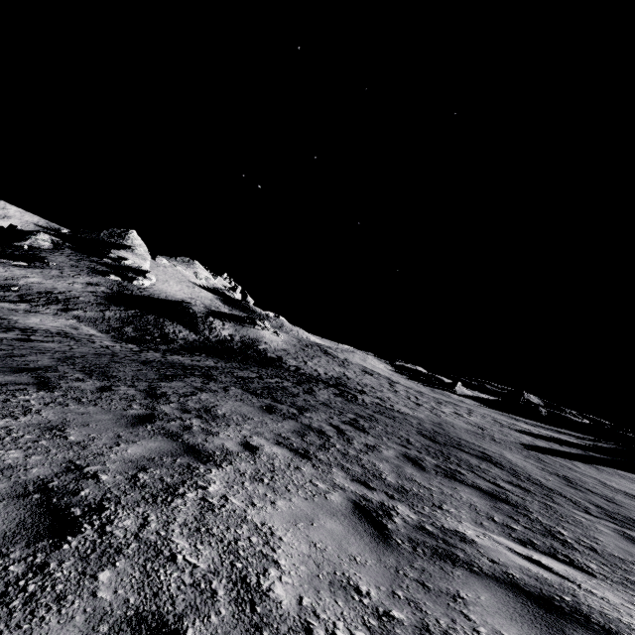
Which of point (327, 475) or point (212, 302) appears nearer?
point (327, 475)

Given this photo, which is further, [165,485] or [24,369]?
[24,369]

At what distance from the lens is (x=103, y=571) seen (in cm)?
192

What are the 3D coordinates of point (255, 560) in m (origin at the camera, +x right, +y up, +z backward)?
(-0.47, -1.85, -2.42)

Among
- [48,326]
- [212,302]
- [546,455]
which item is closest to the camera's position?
[546,455]

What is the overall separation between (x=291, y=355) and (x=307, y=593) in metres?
33.3

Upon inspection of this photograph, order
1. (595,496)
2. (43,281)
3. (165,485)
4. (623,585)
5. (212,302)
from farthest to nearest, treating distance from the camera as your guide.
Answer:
1. (212,302)
2. (43,281)
3. (595,496)
4. (623,585)
5. (165,485)

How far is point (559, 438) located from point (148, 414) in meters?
32.9

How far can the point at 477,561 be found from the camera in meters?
3.33

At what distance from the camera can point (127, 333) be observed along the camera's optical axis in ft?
87.1

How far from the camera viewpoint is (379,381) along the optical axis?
33.4 metres

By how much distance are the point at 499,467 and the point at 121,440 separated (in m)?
9.87

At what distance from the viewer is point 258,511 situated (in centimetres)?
322

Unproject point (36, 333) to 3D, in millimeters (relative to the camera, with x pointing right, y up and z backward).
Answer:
(-13206, -769, -14906)

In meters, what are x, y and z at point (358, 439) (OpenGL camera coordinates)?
(1.08, -3.19, -8.34)

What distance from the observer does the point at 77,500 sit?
2.65 metres

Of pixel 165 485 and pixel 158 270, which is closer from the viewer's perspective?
pixel 165 485

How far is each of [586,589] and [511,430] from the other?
22811 mm

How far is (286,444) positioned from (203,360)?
50.7ft

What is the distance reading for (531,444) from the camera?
17.9 meters

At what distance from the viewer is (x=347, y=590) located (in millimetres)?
2373

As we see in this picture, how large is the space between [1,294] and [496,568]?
3800 cm

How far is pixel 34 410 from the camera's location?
474 cm
